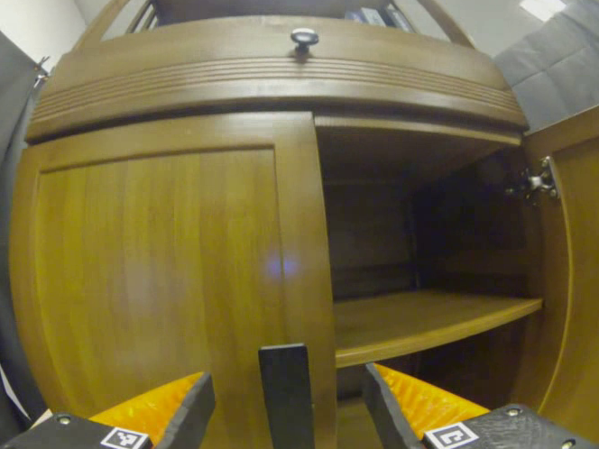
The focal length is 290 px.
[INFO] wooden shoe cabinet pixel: x=269, y=84
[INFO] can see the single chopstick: no
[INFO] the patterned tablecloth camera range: can't see any patterned tablecloth
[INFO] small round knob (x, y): x=304, y=40
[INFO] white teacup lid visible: no
